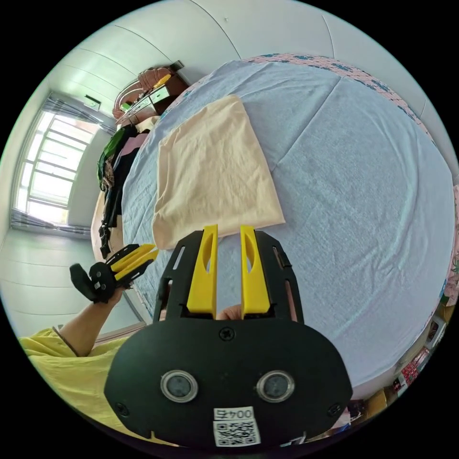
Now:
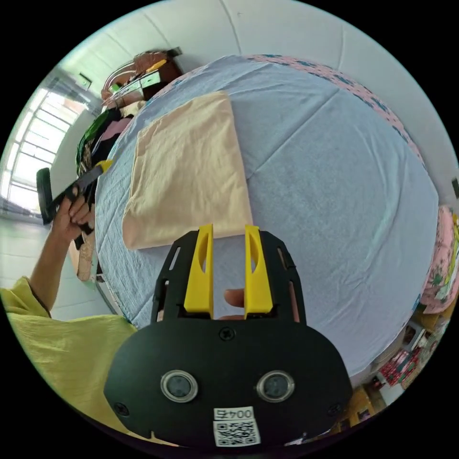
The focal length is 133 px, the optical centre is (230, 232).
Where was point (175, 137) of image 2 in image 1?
[196, 141]
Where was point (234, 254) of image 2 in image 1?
hidden
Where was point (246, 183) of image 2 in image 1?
[271, 175]
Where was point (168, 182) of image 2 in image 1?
[194, 183]
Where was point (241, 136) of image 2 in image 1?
[259, 133]
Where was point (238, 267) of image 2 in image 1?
hidden
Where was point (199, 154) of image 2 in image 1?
[222, 153]
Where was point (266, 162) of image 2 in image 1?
[287, 154]
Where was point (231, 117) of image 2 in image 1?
[246, 117]
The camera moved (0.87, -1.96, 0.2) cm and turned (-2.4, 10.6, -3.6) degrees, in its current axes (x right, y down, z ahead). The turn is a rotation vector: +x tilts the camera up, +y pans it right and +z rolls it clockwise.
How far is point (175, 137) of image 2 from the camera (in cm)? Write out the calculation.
In image 1: (196, 141)
Lens distortion: too large to triangulate
Depth ≈ 23.3 cm
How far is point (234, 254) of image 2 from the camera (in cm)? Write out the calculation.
In image 1: hidden, so can't triangulate
Depth ≈ 20.1 cm
